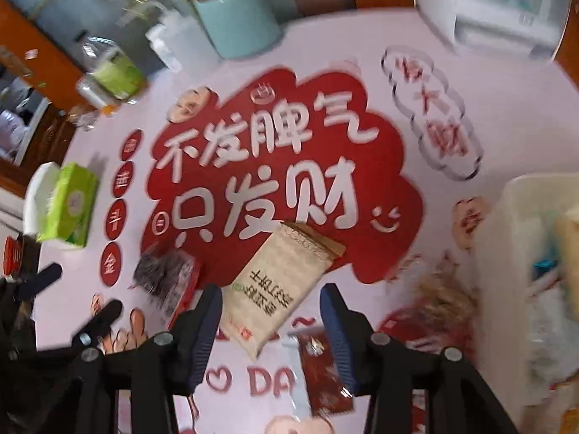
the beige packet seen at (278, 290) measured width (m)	0.060
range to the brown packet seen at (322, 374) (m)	0.181
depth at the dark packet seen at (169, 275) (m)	0.265
